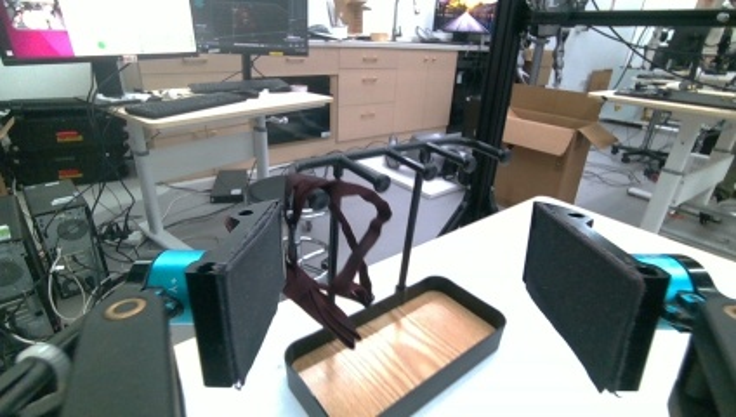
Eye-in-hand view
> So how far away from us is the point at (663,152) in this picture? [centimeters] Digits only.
317.2
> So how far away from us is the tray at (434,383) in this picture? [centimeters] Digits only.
30.3
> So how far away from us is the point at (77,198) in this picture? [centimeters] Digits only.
132.6
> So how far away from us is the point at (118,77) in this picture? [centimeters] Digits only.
138.3
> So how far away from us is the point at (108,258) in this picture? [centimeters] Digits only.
155.2
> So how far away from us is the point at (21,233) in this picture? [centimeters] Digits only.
107.5
